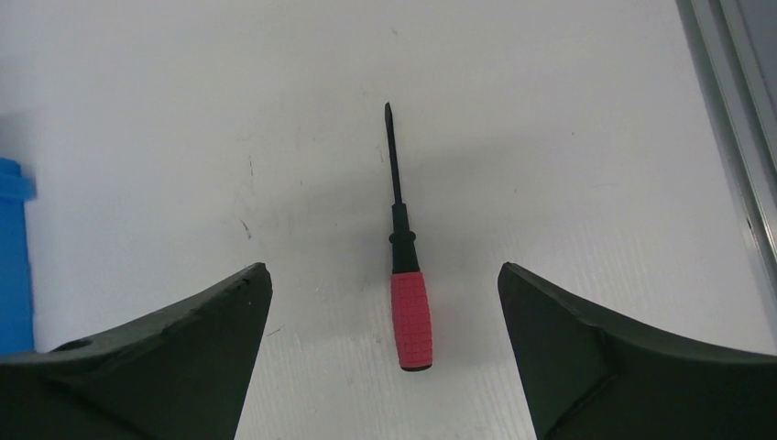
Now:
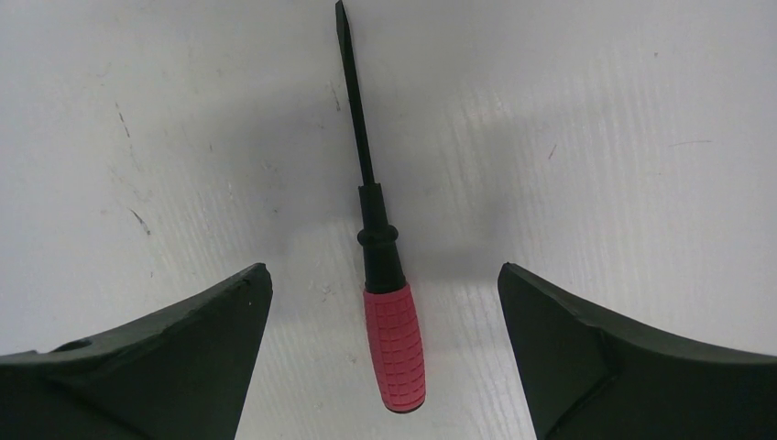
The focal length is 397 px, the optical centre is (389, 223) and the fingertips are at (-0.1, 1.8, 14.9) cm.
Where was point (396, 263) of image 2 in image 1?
[413, 255]
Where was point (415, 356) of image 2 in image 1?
[425, 322]
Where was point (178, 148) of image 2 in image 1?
[280, 182]
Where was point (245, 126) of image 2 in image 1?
[324, 170]
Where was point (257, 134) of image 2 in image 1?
[331, 174]
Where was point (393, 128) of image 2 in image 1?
[416, 171]
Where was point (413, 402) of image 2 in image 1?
[423, 361]
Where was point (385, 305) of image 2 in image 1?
[405, 281]
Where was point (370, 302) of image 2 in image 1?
[395, 278]
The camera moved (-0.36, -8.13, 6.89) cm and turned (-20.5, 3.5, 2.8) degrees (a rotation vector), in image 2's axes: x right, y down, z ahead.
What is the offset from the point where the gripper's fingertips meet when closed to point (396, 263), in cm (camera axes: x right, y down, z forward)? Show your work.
Match in image 1: (413, 255)
Lens distortion: small
Corrected for the turn = (413, 255) rotated by (20.5, -3.5, -2.8) degrees = (387, 109)
Disparity in y = 109 − 263 = -154 px
Pixels from centre = 109 − 223 = -114 px
Depth = (focal length × move down − pixels from centre × move ahead) ÷ disparity = (397 × (-8.13) − (-114) × 6.89) ÷ (-154) = (-3227.61 − (-785.46)) ÷ (-154) = -2442.15 ÷ (-154) = 15.9 cm
Right of the camera = (x − centre x) × depth ÷ focal length = (396 − 389) × 15.9 ÷ 397 = 0.3 cm
Down from the camera = (y − centre y) × depth ÷ focal length = (263 − 223) × 15.9 ÷ 397 = 1.6 cm
From the fingertips = (right, down, depth) − fingertips = (0.3, 1.6, 15.9) − (-0.1, 1.8, 14.9) = (0.4, -0.2, 1.0) cm
If I closed now, would that point be between the fingertips? maybe
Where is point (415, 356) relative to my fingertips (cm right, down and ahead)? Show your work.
Match in image 1: (425, 322)
Lens distortion: small
Corrected for the turn = (425, 322) rotated by (20.5, -3.5, -2.8) degrees = (401, 176)
Disparity in y = 176 − 356 = -180 px
Pixels from centre = 176 − 223 = -47 px
Depth = (focal length × move down − pixels from centre × move ahead) ÷ disparity = (397 × (-8.13) − (-47) × 6.89) ÷ (-180) = (-3227.61 − (-323.83)) ÷ (-180) = -2903.78 ÷ (-180) = 16.1 cm
Right of the camera = (x − centre x) × depth ÷ focal length = (415 − 389) × 16.1 ÷ 397 = 1.1 cm
Down from the camera = (y − centre y) × depth ÷ focal length = (356 − 223) × 16.1 ÷ 397 = 5.4 cm
From the fingertips = (right, down, depth) − fingertips = (1.1, 5.4, 16.1) − (-0.1, 1.8, 14.9) = (1.2, 3.6, 1.2) cm
If I closed now, would that point be between the fingertips? no
